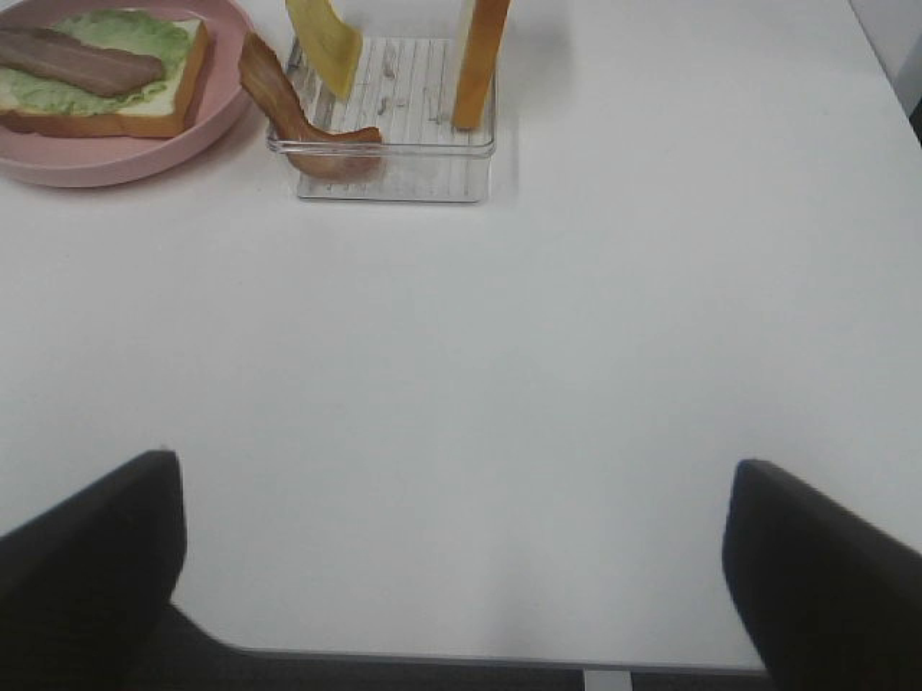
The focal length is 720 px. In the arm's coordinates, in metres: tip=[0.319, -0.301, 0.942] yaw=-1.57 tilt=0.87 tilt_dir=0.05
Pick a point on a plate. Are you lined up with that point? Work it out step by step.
Plate: pixel (97, 161)
Where the gripper would land, going straight down: (477, 636)
Offset right in the picture ≈ -0.237 m
Offset up in the picture ≈ 0.283 m
Picture right, in the arm's axes = (cos(yaw), sin(yaw)) = (cos(-1.57), sin(-1.57)) = (0.001, -1.000)
Picture up, in the arm's axes = (-sin(yaw), cos(yaw)) = (1.000, 0.001)
Move = offset right × picture right + offset up × picture up = -0.237 × (0.001, -1.000) + 0.283 × (1.000, 0.001) = (0.283, 0.237) m
Goal = tip + move = (0.319, -0.301) + (0.283, 0.237) = (0.602, -0.064) m
Distance to move = √(0.283² + 0.237²) = 0.369 m
Lined up (within 0.02 m)? 0.369 ≥ 0.02, so no
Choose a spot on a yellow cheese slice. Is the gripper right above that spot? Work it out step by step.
Yellow cheese slice: pixel (332, 43)
Where the gripper would land, going straight down: (477, 636)
Offset right in the picture ≈ -0.093 m
Offset up in the picture ≈ 0.377 m
Picture right, in the arm's axes = (cos(yaw), sin(yaw)) = (cos(-1.57), sin(-1.57)) = (0.001, -1.000)
Picture up, in the arm's axes = (-sin(yaw), cos(yaw)) = (1.000, 0.001)
Move = offset right × picture right + offset up × picture up = -0.093 × (0.001, -1.000) + 0.377 × (1.000, 0.001) = (0.377, 0.093) m
Goal = tip + move = (0.319, -0.301) + (0.377, 0.093) = (0.696, -0.208) m
Distance to move = √(0.377² + 0.093²) = 0.388 m
Lined up (within 0.02 m)? 0.388 ≥ 0.02, so no
